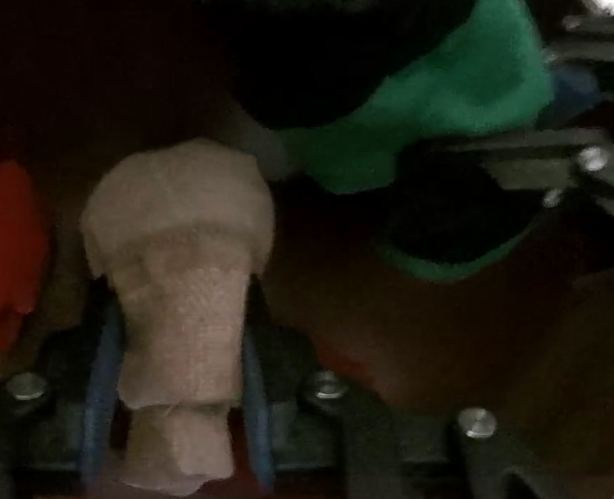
Taking the spot at pixel (286, 416) as the closer one, how much farther is the spot at pixel (225, 119)? Give it in mm. Just the number.
=> 118
distance camera the spot at pixel (62, 273)
Give it in mm. Just the number.
=> 162
Find the distance between the spot at pixel (59, 464) and the camera. Give it in mm. Just the number.
=> 62
How far is the spot at pixel (85, 92) from me, looking through this camera? Give it in mm. Just the number.
=> 174
